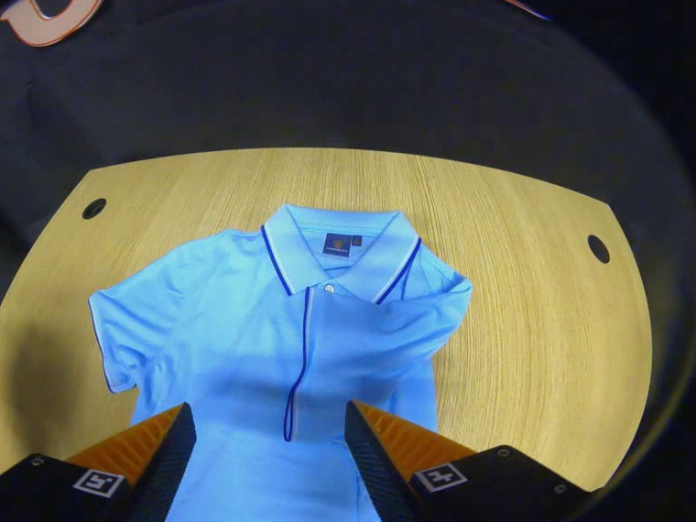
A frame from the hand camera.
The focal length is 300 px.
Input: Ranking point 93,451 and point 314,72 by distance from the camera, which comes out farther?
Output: Of point 93,451 and point 314,72, the one sitting further away is point 314,72.
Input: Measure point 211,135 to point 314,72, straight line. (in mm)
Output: Taking depth into account, point 211,135 and point 314,72 are 204 mm apart.
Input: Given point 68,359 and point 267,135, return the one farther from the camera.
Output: From the camera's viewpoint, the farther of point 68,359 and point 267,135 is point 267,135.
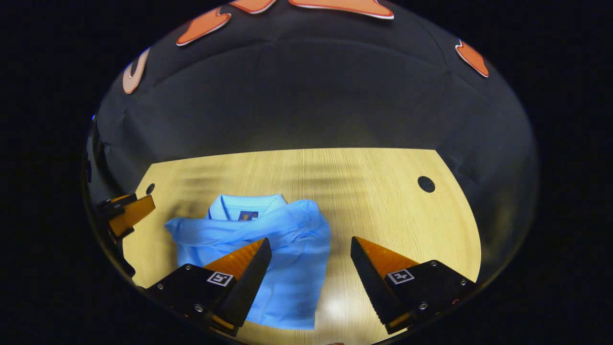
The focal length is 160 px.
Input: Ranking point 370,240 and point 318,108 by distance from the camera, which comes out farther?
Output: Of point 370,240 and point 318,108, the one sitting further away is point 318,108.
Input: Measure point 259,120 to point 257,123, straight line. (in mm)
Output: Taking depth into account, point 259,120 and point 257,123 are 11 mm apart.
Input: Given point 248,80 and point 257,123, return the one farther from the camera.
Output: From the camera's viewpoint, the farther of point 248,80 and point 257,123 is point 257,123.
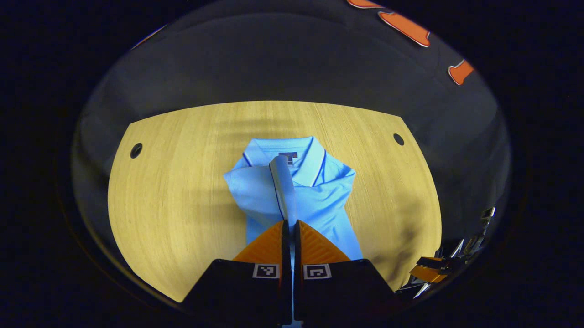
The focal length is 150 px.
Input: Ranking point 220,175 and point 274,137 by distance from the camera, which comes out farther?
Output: Of point 220,175 and point 274,137, the one sitting further away is point 274,137.
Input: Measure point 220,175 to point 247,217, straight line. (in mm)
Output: Taking depth into account, point 220,175 and point 247,217 are 115 mm apart.
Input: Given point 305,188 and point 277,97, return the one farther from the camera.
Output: From the camera's viewpoint, the farther of point 305,188 and point 277,97 is point 277,97.
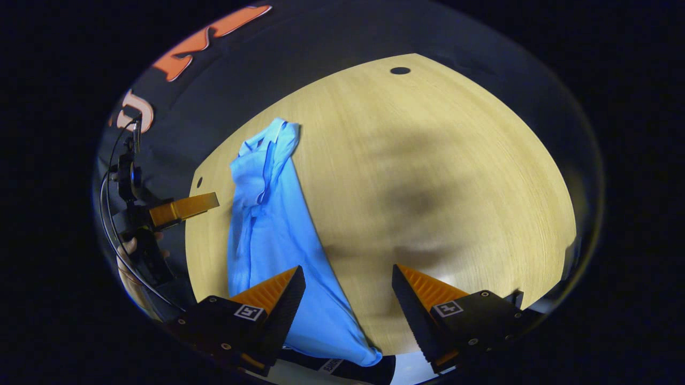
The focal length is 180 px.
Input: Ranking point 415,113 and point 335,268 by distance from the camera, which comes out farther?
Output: Of point 415,113 and point 335,268, the one sitting further away is point 415,113.
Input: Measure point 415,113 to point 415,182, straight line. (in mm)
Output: Taking depth into account, point 415,113 and point 415,182 are 151 mm apart.
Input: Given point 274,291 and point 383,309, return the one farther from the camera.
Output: From the camera's viewpoint, the farther of point 274,291 and point 383,309 is point 383,309.
